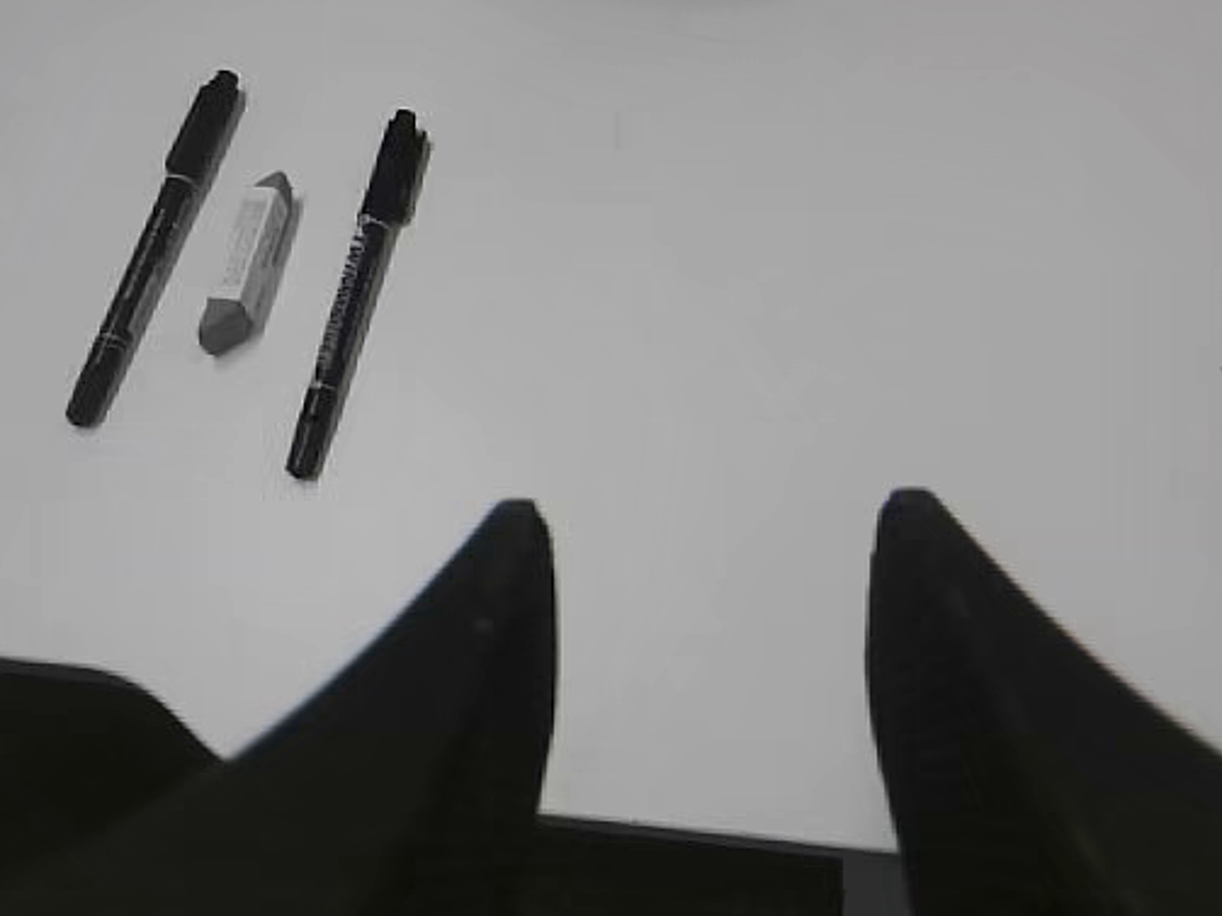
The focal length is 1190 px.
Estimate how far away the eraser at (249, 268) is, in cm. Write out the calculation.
Actual size ≈ 6.3 cm
Endpoints: (222, 352), (282, 172)
Size in the image = sqrt((282 - 222)^2 + (352 - 172)^2) = 190 px
Distance = focal length * actual size / size in the image = 1190 * 6.3 / 190 = 39.5 cm
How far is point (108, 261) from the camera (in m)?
0.389
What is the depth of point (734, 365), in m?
0.381
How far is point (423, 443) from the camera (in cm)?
36.1
